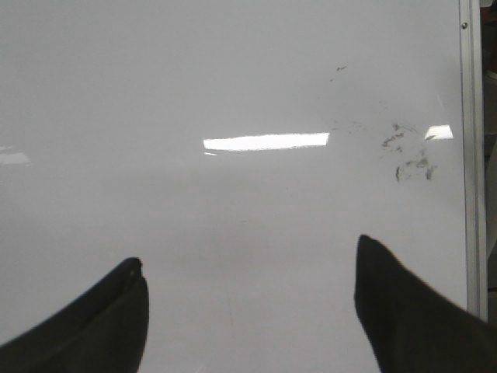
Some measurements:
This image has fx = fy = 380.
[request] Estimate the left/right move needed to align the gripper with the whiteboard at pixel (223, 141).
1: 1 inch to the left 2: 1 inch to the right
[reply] 1
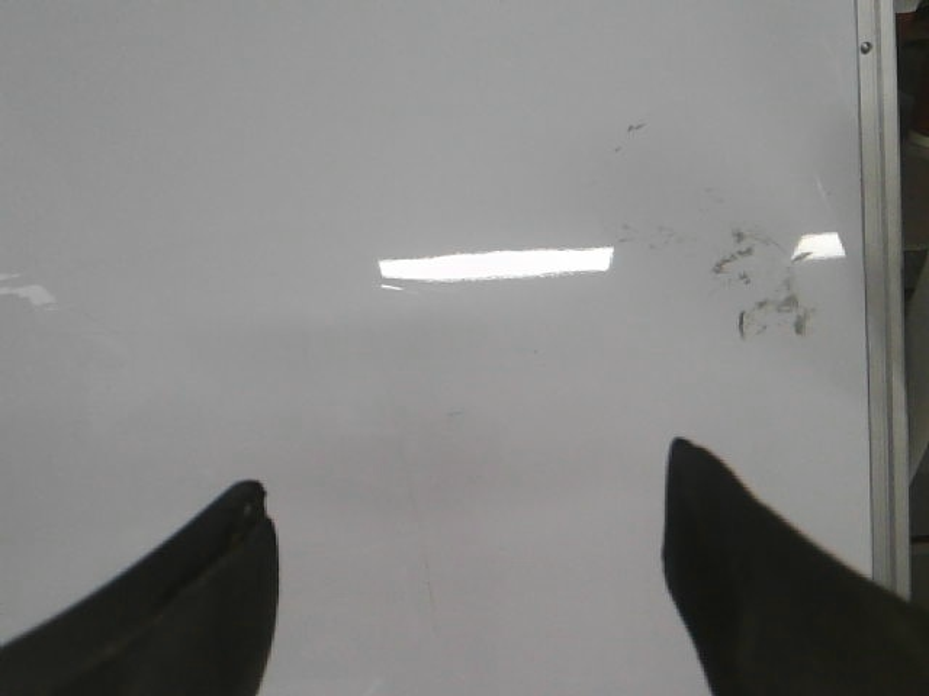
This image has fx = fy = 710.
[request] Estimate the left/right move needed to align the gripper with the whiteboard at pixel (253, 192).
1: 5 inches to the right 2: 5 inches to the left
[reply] 2
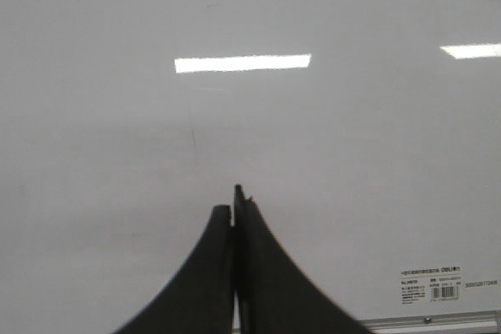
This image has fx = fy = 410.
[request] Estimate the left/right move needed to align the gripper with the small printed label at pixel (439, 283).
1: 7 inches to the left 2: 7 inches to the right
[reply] 2
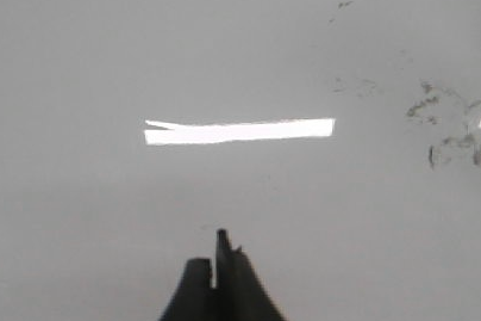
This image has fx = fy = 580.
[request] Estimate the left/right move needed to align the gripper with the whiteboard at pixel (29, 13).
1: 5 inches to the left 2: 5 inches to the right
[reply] 1
